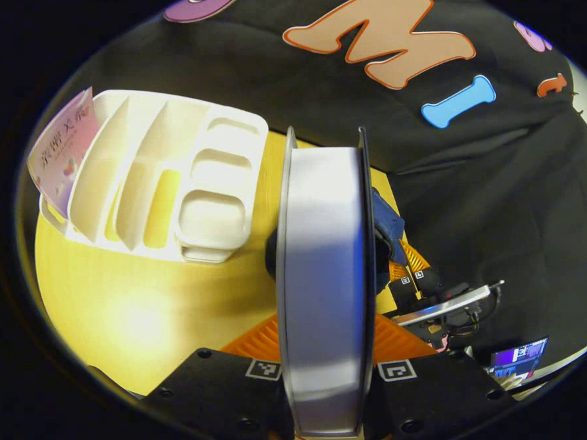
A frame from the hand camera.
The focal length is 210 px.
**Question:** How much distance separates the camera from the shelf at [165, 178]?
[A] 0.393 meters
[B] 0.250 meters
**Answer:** A

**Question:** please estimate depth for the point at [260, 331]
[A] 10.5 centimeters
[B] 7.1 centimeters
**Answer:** A

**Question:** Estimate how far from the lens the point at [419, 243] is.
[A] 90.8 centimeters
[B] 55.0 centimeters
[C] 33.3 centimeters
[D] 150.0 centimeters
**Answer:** A

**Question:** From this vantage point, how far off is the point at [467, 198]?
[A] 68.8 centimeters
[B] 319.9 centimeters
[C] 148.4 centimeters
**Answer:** A

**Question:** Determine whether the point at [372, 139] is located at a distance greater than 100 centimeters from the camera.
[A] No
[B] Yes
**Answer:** A

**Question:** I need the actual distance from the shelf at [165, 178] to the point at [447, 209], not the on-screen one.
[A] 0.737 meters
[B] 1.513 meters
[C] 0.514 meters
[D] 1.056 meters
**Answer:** D

